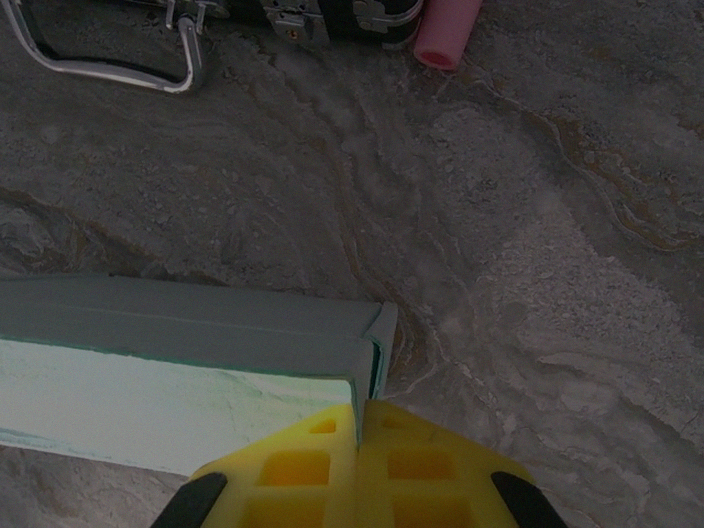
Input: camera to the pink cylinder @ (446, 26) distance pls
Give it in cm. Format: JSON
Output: {"answer_cm": 18.8}
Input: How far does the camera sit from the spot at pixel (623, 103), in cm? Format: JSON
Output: {"answer_cm": 19.9}
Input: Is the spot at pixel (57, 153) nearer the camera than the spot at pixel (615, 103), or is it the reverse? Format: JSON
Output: {"answer": "spot at pixel (615, 103)"}
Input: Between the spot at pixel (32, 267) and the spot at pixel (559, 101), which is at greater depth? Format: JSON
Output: {"answer": "spot at pixel (32, 267)"}
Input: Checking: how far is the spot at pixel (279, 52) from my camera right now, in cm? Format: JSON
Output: {"answer_cm": 22.0}
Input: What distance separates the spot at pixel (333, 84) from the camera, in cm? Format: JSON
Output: {"answer_cm": 21.6}
